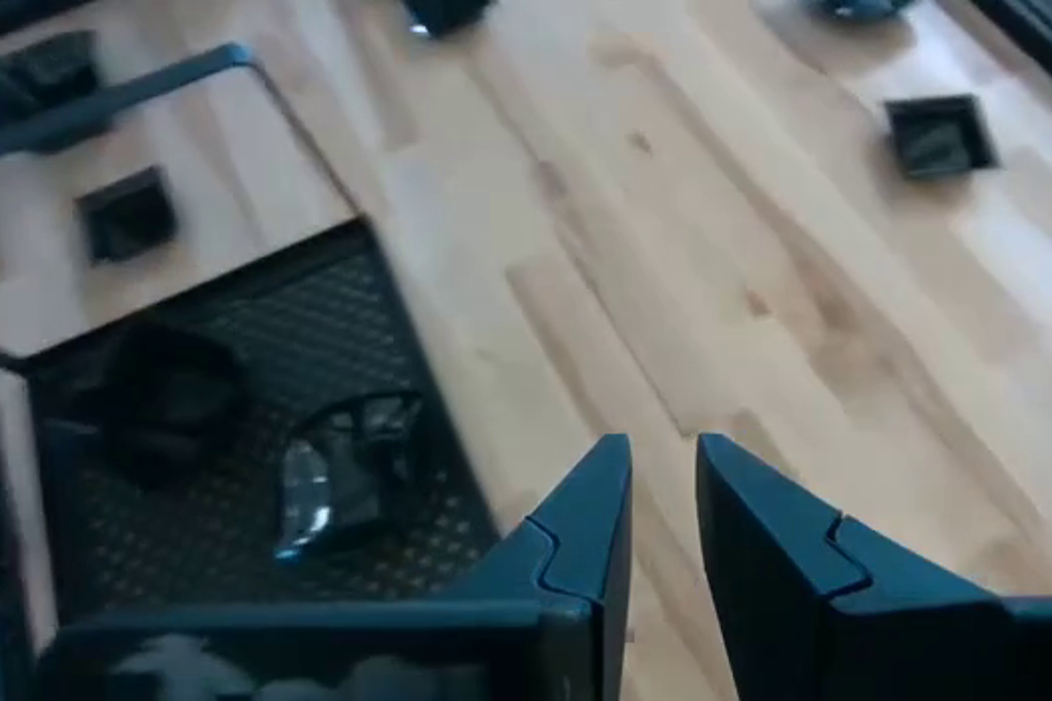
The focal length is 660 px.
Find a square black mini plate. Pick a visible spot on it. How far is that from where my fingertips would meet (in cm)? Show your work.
Where the fingertips would meet: at (680, 470), depth ≈ 10.9 cm
Square black mini plate: at (942, 139), depth ≈ 43.5 cm
Forward = object depth - fingertip depth = 43.5 - 10.9 = 32.6 cm
Right of the fingertips ≈ 20.8 cm
Down from the fingertips ≈ -16.5 cm
Straight-line distance = √(forward² + right² + down²) = √(32.6² + 20.8² + (-16.5)²) = 42.0 cm
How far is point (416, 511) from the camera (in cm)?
35.4
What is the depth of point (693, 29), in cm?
49.3
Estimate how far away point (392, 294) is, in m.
0.420
